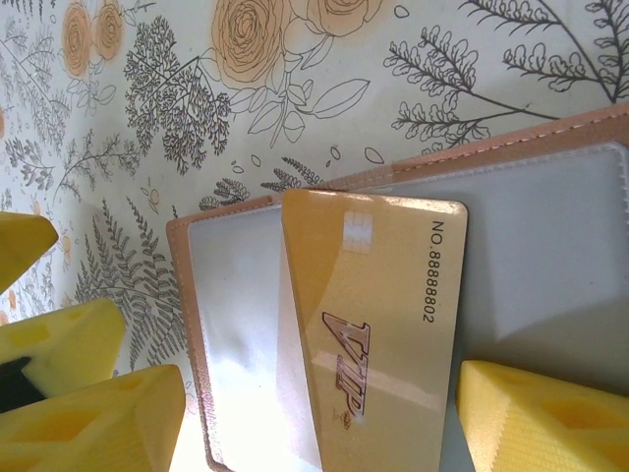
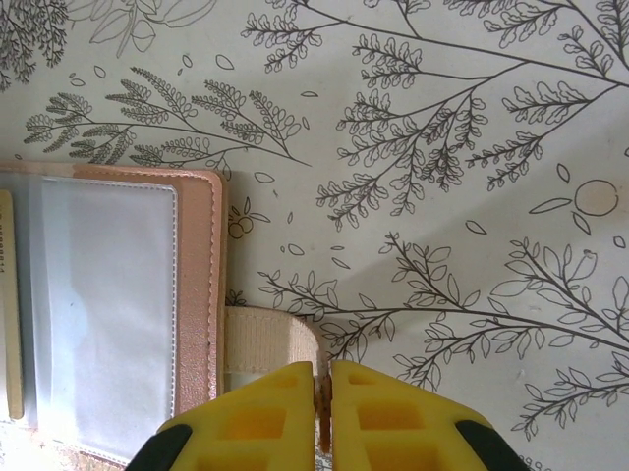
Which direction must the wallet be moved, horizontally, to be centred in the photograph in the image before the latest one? Left
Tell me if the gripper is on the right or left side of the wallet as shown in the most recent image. Right
